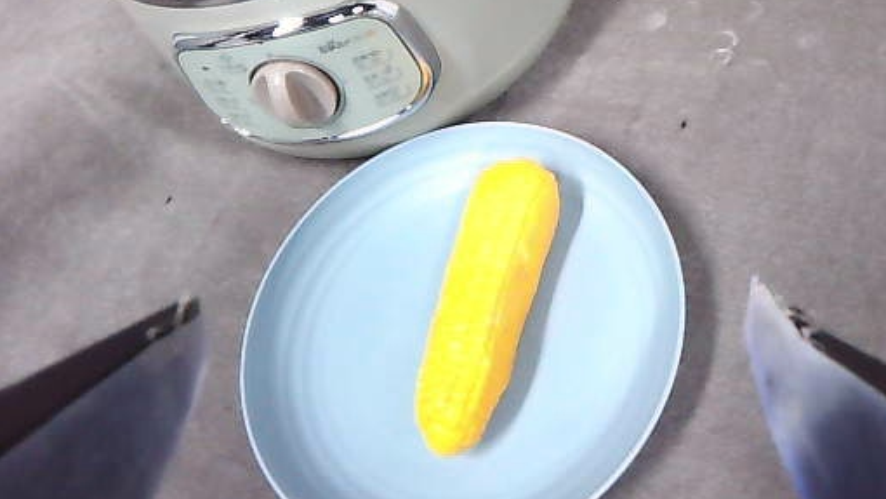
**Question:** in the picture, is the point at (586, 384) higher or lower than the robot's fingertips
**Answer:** Lower

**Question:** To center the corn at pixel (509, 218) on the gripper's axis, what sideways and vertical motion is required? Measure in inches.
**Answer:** right: 0.5, down: 2.8

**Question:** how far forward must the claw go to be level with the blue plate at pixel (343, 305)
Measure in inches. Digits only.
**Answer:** 8.4

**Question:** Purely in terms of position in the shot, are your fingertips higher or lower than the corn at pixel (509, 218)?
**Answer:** Lower

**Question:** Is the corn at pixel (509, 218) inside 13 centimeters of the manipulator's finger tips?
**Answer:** Nope

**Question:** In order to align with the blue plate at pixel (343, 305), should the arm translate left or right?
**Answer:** left

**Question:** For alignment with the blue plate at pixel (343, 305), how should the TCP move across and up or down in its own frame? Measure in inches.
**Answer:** left: 2.6, down: 5.0

